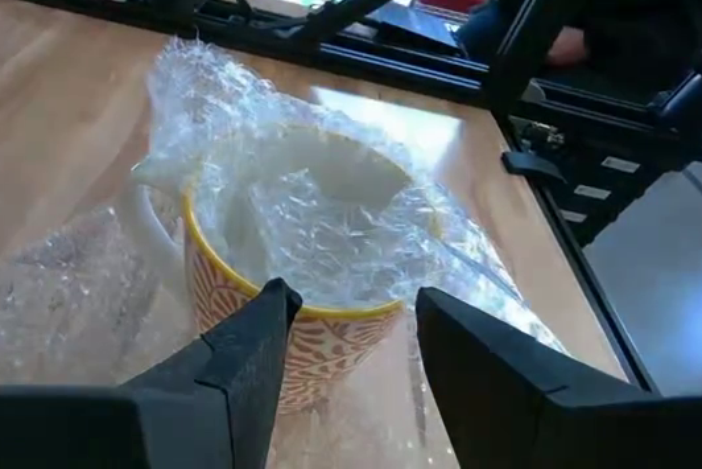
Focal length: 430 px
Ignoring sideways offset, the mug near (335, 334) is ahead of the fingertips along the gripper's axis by 2.1 centimeters.
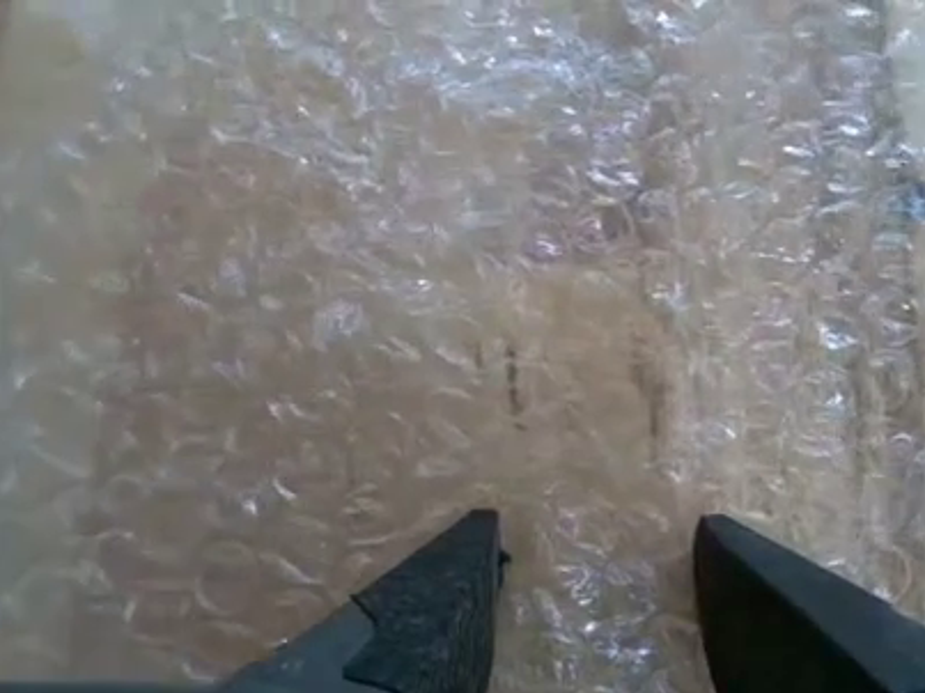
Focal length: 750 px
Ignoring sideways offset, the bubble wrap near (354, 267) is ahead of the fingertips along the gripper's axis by 2.3 centimeters.
